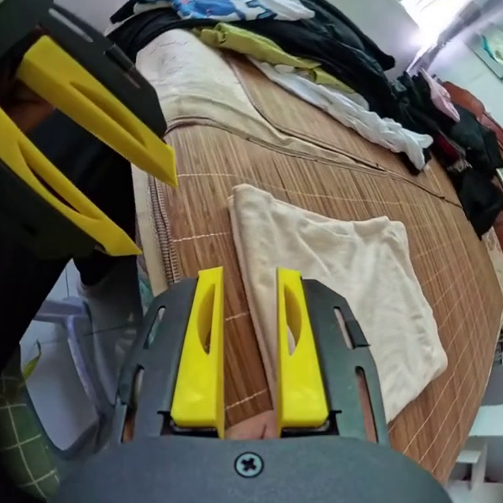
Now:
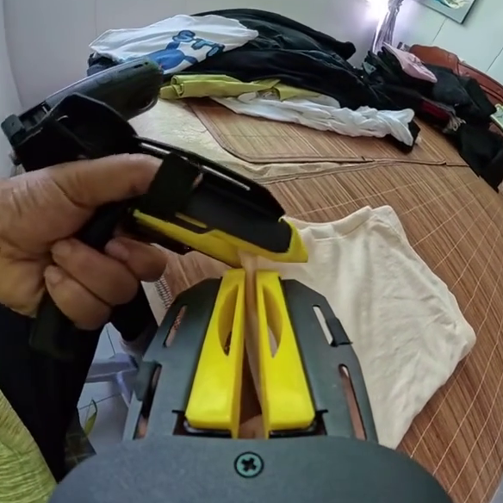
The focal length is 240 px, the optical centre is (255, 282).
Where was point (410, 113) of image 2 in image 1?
[429, 139]
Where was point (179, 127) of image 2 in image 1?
[214, 69]
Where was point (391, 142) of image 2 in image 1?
[403, 160]
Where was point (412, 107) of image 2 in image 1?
[431, 135]
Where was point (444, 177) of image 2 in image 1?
[440, 209]
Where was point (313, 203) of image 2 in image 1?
[326, 189]
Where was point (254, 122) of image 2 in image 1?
[285, 94]
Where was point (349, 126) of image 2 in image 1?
[372, 130]
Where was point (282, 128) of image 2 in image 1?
[309, 110]
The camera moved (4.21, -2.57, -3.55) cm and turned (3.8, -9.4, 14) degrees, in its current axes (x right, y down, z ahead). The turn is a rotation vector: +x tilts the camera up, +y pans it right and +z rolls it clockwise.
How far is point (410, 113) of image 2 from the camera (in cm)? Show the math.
Match in image 1: (429, 139)
Lens distortion: too large to triangulate
Estimated depth ≈ 61.2 cm
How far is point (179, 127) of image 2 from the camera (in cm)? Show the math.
Match in image 1: (214, 69)
Lens distortion: too large to triangulate
Estimated depth ≈ 37.8 cm
